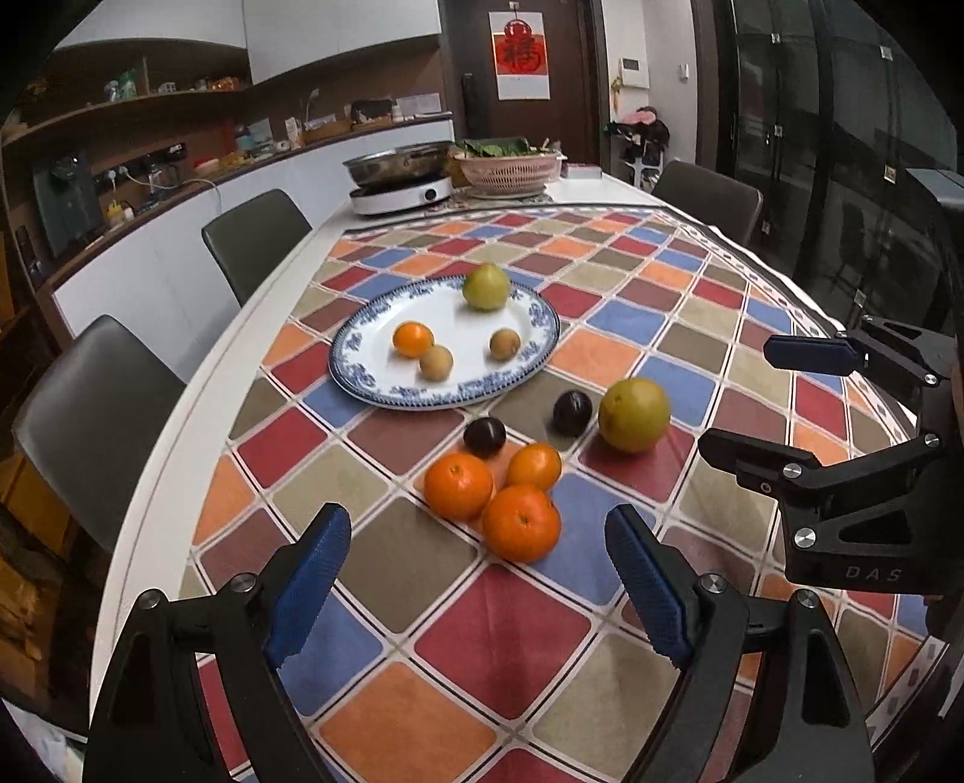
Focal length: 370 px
Could you work out the distance between the green fruit seen at (634, 409) and the plate seen at (366, 365)? Answer in a sentence. -> The distance of the green fruit seen at (634, 409) from the plate seen at (366, 365) is about 0.225 m.
Give me the width of the orange seen at (520, 523), please. Answer in a sentence. -> The true width of the orange seen at (520, 523) is 0.040 m.
At what distance from the camera does the plate seen at (366, 365) appear? Use a full sentence. -> The camera's distance to the plate seen at (366, 365) comes out to 0.318 m.
